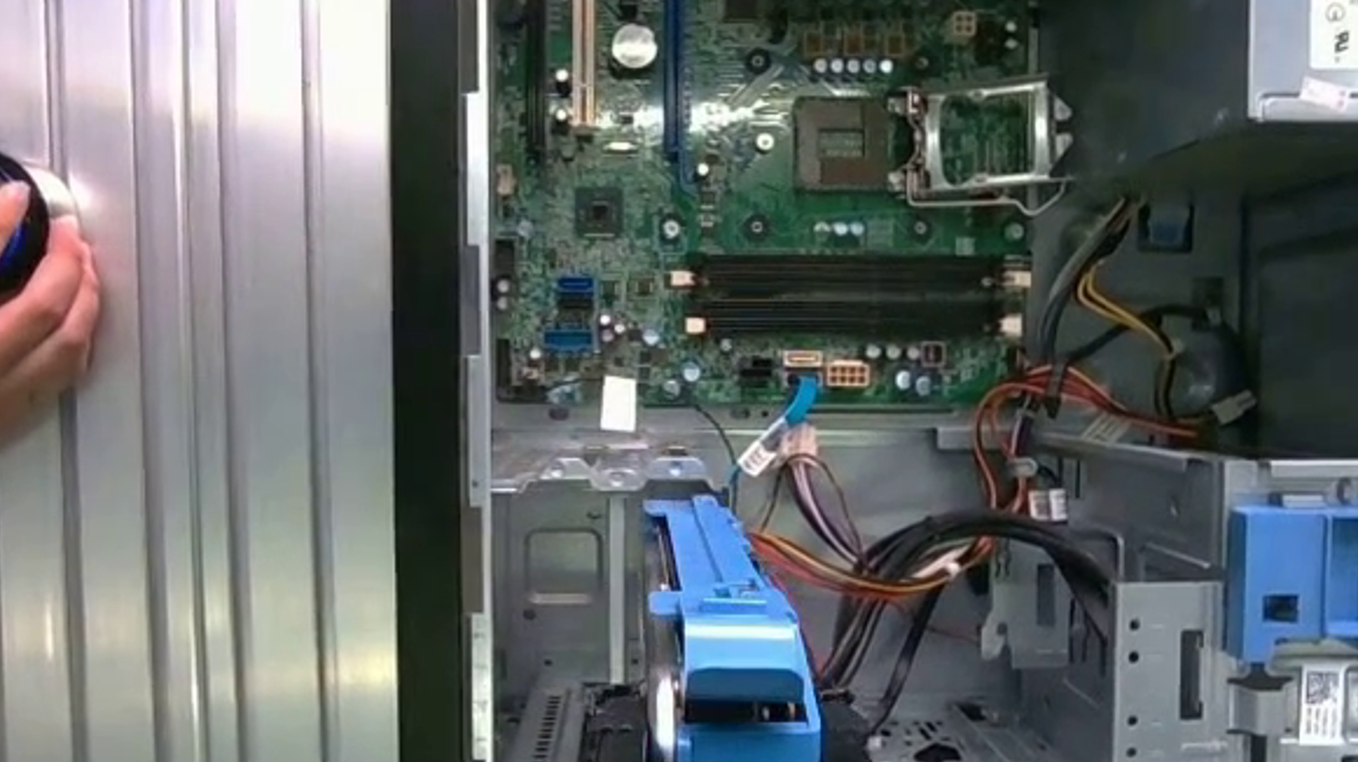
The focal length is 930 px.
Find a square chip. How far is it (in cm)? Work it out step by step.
Pixel: (840, 146)
Edge pixels: (795, 144), (889, 144)
Span in the image = 889 - 795 = 94 px
Real span ≈ 4.3 cm
Distance from the camera = focal length × real span / span in the image = 930 × 4.3 / 94 = 42.5 cm
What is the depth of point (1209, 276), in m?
0.441
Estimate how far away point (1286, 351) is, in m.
0.410
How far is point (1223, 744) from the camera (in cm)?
29.0
